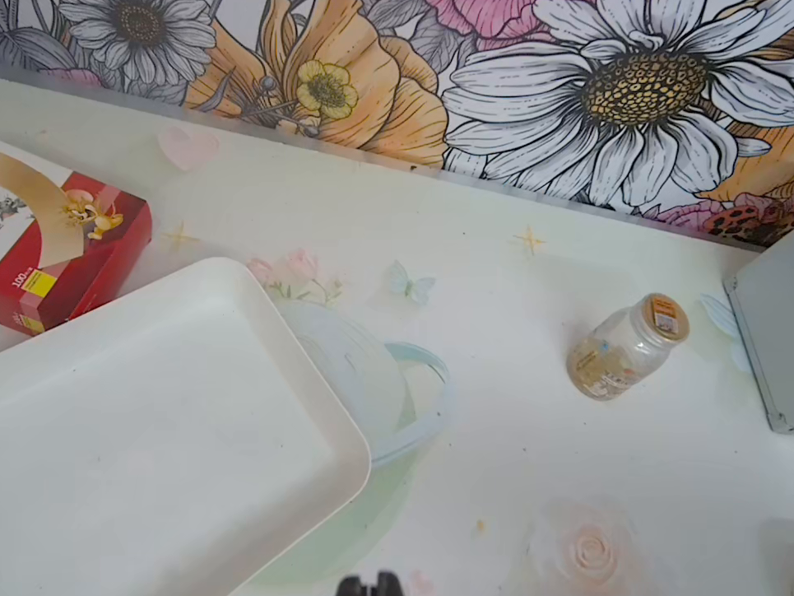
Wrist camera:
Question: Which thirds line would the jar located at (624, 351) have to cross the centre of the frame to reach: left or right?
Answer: left

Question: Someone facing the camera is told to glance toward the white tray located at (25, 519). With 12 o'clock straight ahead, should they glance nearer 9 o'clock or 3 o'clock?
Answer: 3 o'clock

